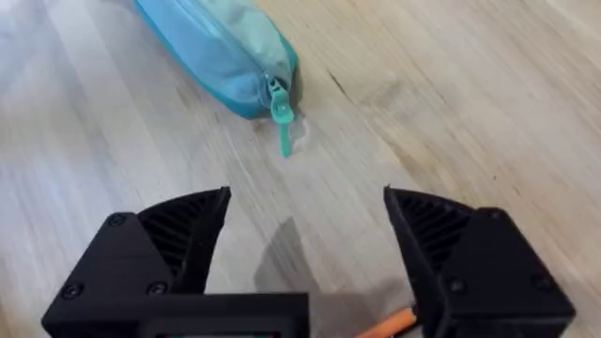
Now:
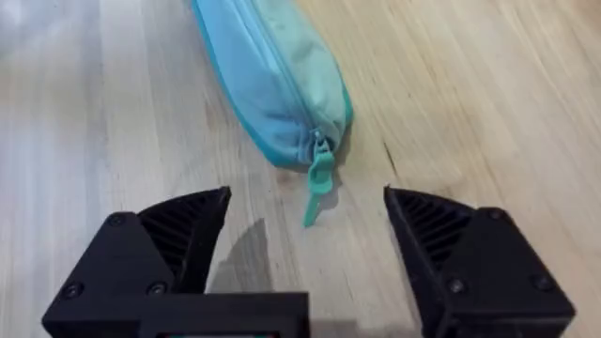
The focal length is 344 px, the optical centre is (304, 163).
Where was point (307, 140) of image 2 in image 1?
[262, 84]
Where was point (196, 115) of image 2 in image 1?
[172, 100]
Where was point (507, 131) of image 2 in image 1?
[424, 31]
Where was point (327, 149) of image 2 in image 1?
[279, 87]
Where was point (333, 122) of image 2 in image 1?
[277, 63]
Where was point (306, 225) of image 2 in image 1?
[286, 155]
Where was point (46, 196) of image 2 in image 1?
[74, 202]
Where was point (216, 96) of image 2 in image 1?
[183, 79]
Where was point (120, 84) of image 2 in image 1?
[101, 95]
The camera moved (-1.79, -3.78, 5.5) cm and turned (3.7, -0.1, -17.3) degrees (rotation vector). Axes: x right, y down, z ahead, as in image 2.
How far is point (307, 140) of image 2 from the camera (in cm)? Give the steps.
Same point in image 1: (262, 84)
Lens distortion: small
Without the rotation = (262, 84) rotated by (-3.7, 0.1, 17.3) degrees = (285, 98)
Disparity in y = 98 - 140 = -42 px
Pixels from centre = 98 - 163 = -65 px
Depth = (focal length * move down - pixels from centre * move ahead) / disparity = (344 * (-3.78) - (-65) * 5.5) / (-42) = (-1300.32 - (-357.5)) / (-42) = -942.82 / (-42) = 22.4 cm
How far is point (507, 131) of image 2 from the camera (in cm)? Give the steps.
Same point in image 1: (424, 31)
Lens distortion: small
Without the rotation = (424, 31) rotated by (-3.7, 0.1, 17.3) degrees = (452, 96)
Disparity in x = 452 - 507 = -55 px
Pixels from centre = 452 - 304 = 148 px
Depth = (focal length * move right - pixels from centre * move ahead) / disparity = (344 * (-1.79) - 148 * 5.5) / (-55) = (-615.76 - 814) / (-55) = -1429.76 / (-55) = 26.0 cm
